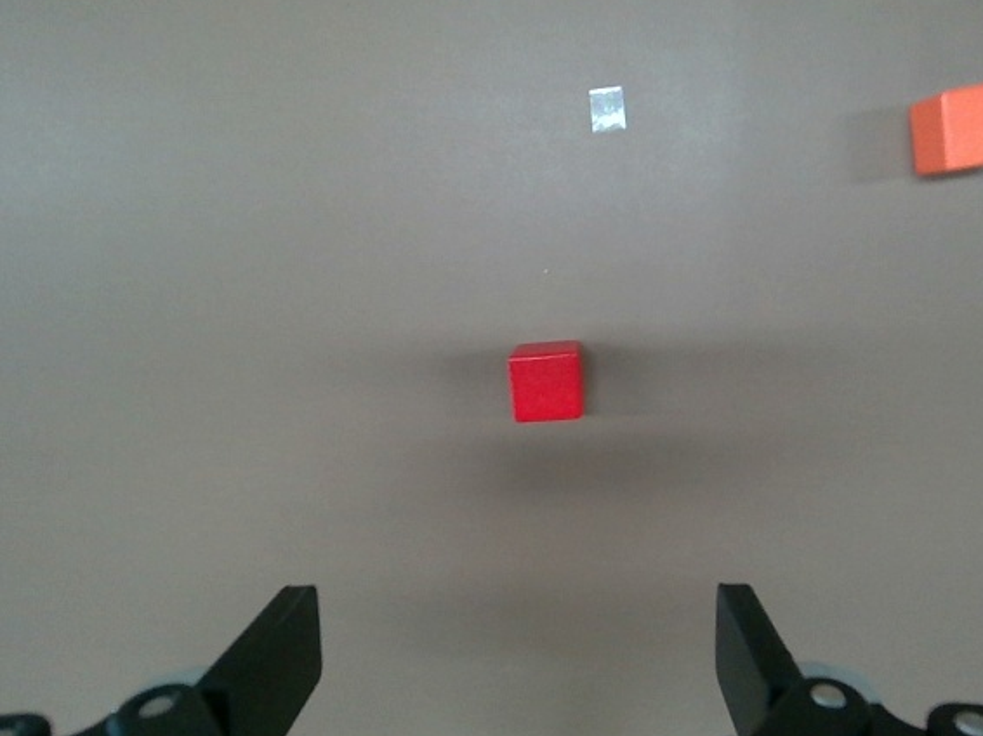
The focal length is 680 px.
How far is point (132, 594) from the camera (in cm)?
59.7
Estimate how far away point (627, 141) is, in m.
0.491
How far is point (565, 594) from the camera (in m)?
0.566
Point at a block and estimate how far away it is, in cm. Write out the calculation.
Pixel: (966, 129)
Edges: (961, 87), (976, 167)
Size in the image = √((976 − 961)² + (167 − 87)²) = 81 px
Real size ≈ 5.2 cm
Distance = focal length × real size / size in the image = 680 × 5.2 / 81 = 43.7 cm
